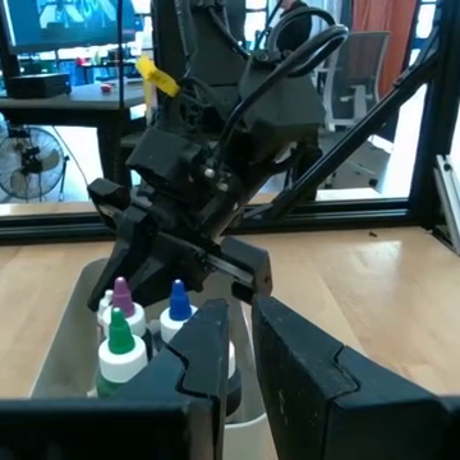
<question>Which way, up or down in the wrist camera picture, should the jaws move so they point straight at the white cap at (122, 366)? Answer in a sentence.</question>
<answer>To line up on the white cap at (122, 366), the camera view shows the gripper should go down.</answer>
<question>Along the approach vector, what's the offset from the TCP to the white cap at (122, 366)? Answer in a sentence.</question>
<answer>Moving straight along its axis, the tool tip reaches the level of the white cap at (122, 366) after 3.6in.</answer>
